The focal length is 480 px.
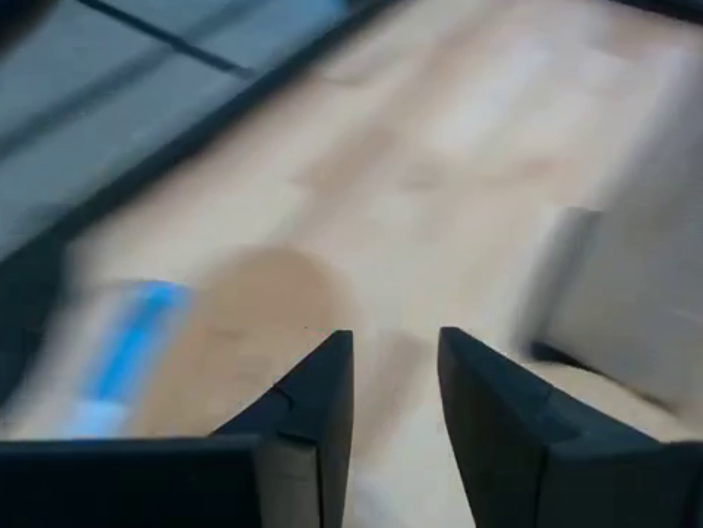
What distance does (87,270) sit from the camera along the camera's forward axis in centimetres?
29.6

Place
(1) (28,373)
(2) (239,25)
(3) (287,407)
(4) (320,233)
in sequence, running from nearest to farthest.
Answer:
1. (3) (287,407)
2. (1) (28,373)
3. (4) (320,233)
4. (2) (239,25)

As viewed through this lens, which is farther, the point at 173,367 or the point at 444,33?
the point at 444,33

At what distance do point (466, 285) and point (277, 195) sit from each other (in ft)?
0.472

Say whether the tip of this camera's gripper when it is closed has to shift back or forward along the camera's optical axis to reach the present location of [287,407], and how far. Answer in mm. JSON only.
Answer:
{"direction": "back", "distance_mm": 41}

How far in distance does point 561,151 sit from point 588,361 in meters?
0.187

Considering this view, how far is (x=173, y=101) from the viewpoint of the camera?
5.965ft

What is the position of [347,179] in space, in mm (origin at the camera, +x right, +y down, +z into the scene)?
(-3, -61, 346)

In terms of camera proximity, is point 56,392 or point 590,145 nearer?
point 56,392

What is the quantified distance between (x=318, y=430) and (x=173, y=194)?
307mm

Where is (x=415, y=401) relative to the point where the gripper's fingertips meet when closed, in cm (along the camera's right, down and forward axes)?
(2.2, 5.2, 14.0)

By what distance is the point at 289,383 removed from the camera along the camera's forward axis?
76mm

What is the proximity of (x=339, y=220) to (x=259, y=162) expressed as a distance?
0.273 ft

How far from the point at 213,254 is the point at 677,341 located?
263 mm

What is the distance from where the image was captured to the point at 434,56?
440mm

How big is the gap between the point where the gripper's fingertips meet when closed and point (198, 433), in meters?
0.169

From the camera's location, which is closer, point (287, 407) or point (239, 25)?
point (287, 407)

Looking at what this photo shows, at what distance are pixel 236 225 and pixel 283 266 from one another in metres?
0.048

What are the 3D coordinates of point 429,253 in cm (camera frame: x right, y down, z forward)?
(5.1, -0.7, 30.7)

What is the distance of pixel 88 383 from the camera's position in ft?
0.832

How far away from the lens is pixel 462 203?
0.333m

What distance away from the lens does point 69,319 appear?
0.277 m

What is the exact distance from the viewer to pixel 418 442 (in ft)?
0.776

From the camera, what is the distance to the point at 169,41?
206.8 centimetres

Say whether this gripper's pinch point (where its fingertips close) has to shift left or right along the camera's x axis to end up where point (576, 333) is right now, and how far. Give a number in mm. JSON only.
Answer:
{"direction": "right", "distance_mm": 103}

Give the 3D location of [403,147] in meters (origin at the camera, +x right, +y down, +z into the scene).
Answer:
(0.040, -0.090, 0.367)

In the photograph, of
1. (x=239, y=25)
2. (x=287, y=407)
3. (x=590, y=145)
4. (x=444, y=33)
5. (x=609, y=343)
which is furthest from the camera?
(x=239, y=25)
